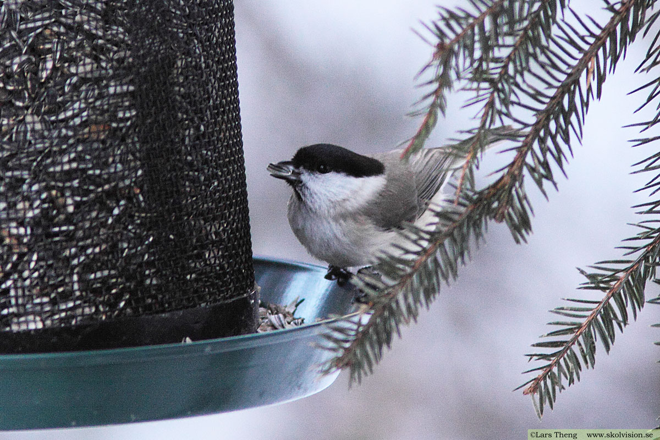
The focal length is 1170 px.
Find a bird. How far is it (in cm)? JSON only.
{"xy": [362, 198], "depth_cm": 42.7}
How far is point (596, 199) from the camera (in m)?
0.536
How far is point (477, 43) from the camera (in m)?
0.240
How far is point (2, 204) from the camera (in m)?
0.298
